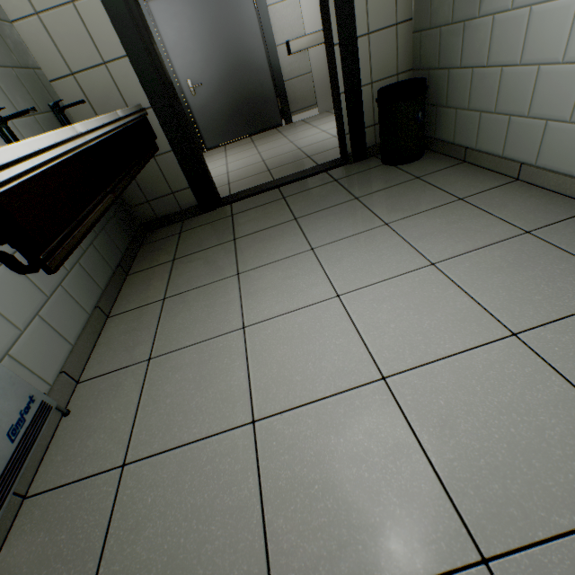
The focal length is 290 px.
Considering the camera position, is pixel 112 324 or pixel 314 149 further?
pixel 314 149

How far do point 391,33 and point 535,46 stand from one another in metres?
1.24

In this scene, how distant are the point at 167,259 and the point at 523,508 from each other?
2.33m

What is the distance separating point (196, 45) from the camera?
4.52 m

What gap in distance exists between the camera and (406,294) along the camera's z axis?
1334mm

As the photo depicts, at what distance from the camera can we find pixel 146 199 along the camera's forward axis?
270cm

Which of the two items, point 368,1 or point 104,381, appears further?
point 368,1

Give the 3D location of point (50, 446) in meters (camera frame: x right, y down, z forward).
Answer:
(-0.99, 0.66, 1.20)

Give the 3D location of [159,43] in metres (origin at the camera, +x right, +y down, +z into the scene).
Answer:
(-1.97, -3.75, 4.41)

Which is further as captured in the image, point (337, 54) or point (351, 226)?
point (337, 54)

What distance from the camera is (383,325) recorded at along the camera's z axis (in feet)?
4.04

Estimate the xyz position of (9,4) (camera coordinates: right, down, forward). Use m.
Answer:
(-1.80, -1.83, 1.86)

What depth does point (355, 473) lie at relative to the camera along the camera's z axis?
85 centimetres

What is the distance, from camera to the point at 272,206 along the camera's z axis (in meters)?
2.56

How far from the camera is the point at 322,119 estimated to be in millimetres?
4945

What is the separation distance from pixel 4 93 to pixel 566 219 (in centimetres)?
310

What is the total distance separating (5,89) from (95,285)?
1205 mm

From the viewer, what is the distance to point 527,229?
1.46 meters

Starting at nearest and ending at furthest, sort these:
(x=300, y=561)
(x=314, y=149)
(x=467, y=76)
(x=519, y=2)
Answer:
(x=300, y=561), (x=519, y=2), (x=467, y=76), (x=314, y=149)

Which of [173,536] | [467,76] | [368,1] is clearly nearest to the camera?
[173,536]

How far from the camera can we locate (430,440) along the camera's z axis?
2.82 ft

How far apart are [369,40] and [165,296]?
8.41ft

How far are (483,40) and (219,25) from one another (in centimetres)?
430
